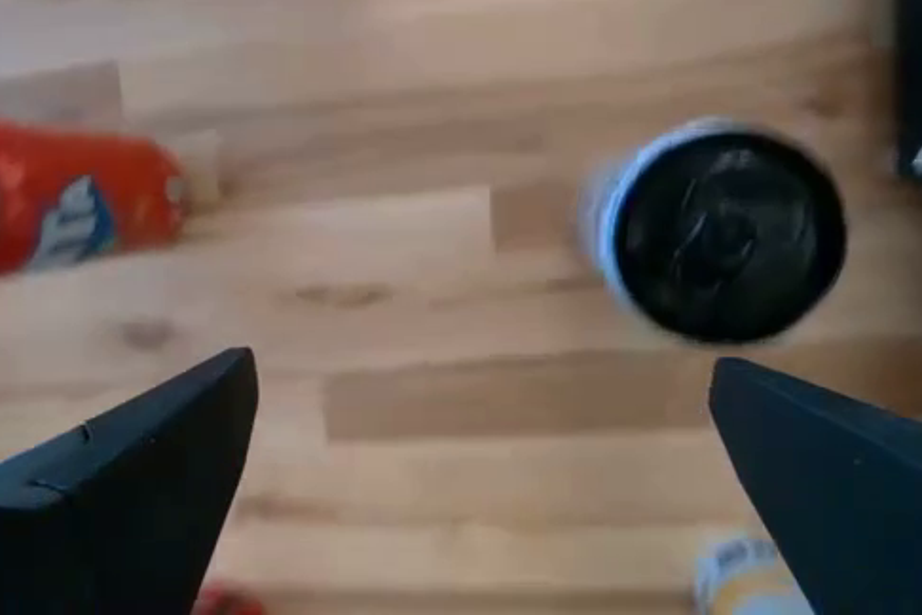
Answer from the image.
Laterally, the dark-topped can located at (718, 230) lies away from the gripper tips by 5.6cm to the right.
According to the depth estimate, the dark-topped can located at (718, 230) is 14.7cm from the camera.
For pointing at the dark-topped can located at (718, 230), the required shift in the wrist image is up.
